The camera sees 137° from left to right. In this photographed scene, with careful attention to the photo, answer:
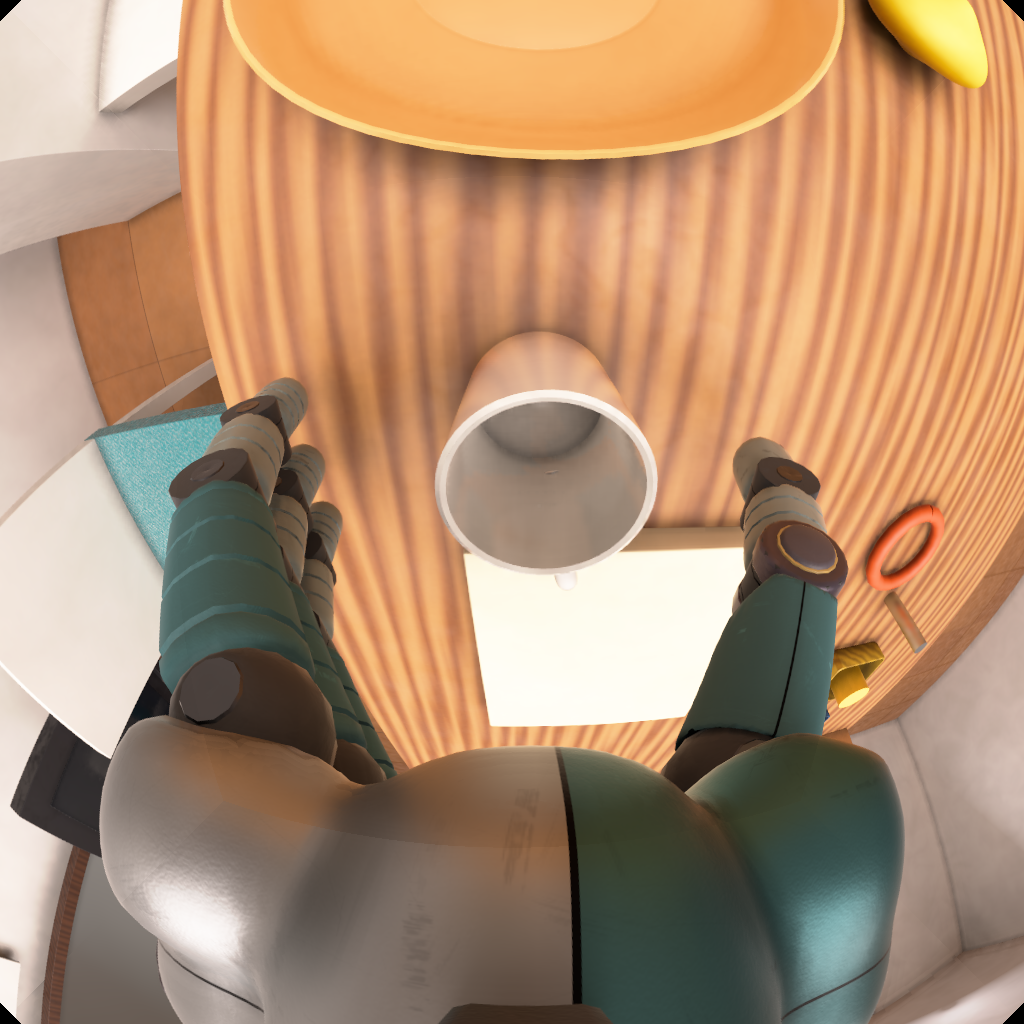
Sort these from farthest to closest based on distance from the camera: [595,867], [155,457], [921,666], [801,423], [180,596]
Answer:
[921,666] → [155,457] → [801,423] → [180,596] → [595,867]

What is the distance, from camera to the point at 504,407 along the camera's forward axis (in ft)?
0.437

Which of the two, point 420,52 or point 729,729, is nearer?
point 729,729

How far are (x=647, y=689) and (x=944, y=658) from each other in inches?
150.73

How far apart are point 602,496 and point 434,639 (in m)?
0.239

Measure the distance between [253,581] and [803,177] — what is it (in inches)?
11.38

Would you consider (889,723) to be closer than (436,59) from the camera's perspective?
No

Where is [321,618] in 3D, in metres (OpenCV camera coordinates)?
(-0.079, 0.044, 0.162)

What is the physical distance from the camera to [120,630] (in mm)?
574

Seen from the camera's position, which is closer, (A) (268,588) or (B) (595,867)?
(B) (595,867)

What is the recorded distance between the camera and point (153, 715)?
0.808 metres

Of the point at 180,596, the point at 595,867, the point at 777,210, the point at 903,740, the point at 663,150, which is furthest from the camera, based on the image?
the point at 903,740

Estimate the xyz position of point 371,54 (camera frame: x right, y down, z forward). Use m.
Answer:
(-0.062, -0.203, 0.103)

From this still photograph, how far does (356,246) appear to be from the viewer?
0.585 ft

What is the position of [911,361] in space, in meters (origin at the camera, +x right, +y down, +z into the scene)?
(0.278, -0.105, 0.192)

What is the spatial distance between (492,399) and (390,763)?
0.408ft

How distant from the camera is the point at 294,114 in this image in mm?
129

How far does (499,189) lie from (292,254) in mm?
113

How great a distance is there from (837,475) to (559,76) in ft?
1.003

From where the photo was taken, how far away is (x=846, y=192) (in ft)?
0.452

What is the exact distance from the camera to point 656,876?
2.6 cm

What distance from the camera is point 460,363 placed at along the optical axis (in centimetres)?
21.9

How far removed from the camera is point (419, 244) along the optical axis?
0.180 metres
